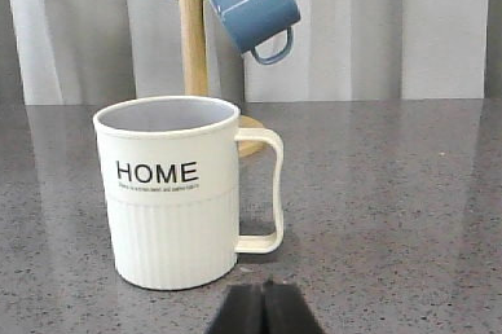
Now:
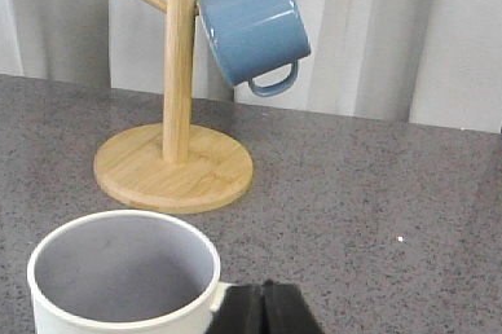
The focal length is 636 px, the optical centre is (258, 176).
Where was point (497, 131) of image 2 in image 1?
[480, 97]
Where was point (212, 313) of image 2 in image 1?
[238, 143]
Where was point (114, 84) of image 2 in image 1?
hidden
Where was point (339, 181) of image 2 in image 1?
[343, 136]
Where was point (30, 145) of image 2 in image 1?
[75, 138]
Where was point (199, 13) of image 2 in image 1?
out of view
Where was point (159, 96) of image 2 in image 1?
hidden
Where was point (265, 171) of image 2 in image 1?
hidden
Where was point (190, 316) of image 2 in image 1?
[220, 132]
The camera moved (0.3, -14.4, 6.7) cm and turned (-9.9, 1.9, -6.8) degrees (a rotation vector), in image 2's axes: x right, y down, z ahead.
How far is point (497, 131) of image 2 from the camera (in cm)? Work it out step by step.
In image 1: (480, 97)
Lens distortion: small
With the camera's turn undone = (480, 97) rotated by (9.9, -1.9, 6.8) degrees = (478, 10)
Shift in y = 10 − 131 = -121 px
Pixels from centre = 10 − 176 = -166 px
Depth = (focal length × move down − pixels from centre × move ahead) ÷ shift = (636 × (-14.4) − (-166) × 6.7) ÷ (-121) = (-9158.4 − (-1112.2)) ÷ (-121) = -8046.2 ÷ (-121) = 66.5 cm
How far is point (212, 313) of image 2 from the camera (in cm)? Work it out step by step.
In image 1: (238, 143)
Lens distortion: small
With the camera's turn undone = (238, 143) rotated by (9.9, -1.9, 6.8) degrees = (227, 27)
Shift in y = 27 − 313 = -286 px
Pixels from centre = 27 − 176 = -149 px
Depth = (focal length × move down − pixels from centre × move ahead) ÷ shift = (636 × (-14.4) − (-149) × 6.7) ÷ (-286) = (-9158.4 − (-998.3)) ÷ (-286) = -8160.1 ÷ (-286) = 28.5 cm
